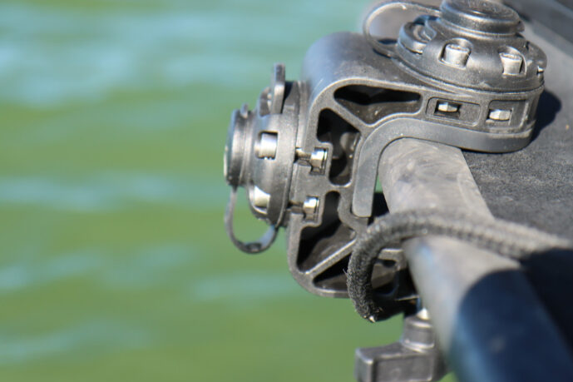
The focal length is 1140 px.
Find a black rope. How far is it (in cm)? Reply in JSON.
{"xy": [442, 227], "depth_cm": 44.3}
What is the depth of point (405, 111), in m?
0.541
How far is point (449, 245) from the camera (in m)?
0.441
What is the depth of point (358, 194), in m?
0.552
